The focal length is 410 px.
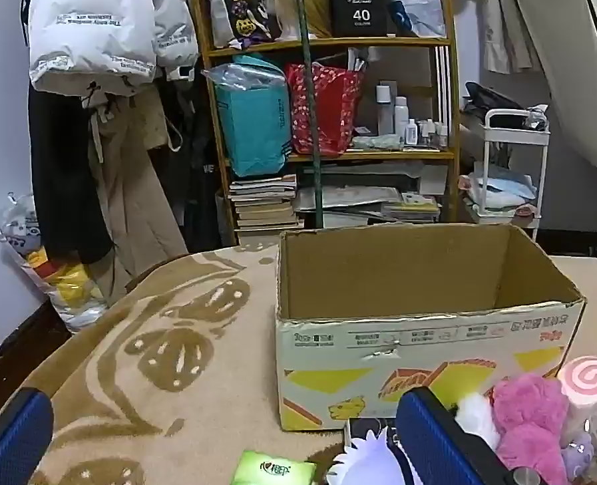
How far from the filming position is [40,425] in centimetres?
7.8

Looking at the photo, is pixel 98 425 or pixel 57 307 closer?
pixel 98 425

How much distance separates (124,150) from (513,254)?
95.8cm

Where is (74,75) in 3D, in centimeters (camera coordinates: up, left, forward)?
(34.2, 42.3, 67.5)

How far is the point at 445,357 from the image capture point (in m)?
0.27

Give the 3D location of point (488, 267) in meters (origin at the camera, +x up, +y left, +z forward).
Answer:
(-0.022, -0.200, 0.397)

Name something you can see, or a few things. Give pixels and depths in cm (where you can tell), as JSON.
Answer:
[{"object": "beige patterned blanket", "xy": [163, 438], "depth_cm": 30.3}, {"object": "open cardboard box", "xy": [424, 331], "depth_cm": 25.4}, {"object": "pink swirl roll cushion", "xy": [592, 380]}, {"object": "pink plush", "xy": [531, 424], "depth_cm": 23.0}]

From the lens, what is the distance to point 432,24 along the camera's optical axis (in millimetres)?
957

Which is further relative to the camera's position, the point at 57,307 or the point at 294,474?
the point at 57,307

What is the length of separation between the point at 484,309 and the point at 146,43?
78.2 cm

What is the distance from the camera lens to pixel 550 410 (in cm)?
22.8

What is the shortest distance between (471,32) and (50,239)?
4.707ft

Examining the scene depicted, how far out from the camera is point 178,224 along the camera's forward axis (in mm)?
1171

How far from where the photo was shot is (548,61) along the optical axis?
0.96m

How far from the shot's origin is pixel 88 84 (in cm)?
74.7

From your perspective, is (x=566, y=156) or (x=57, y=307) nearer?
(x=57, y=307)

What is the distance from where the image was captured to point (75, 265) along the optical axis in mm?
992

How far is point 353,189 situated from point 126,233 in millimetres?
668
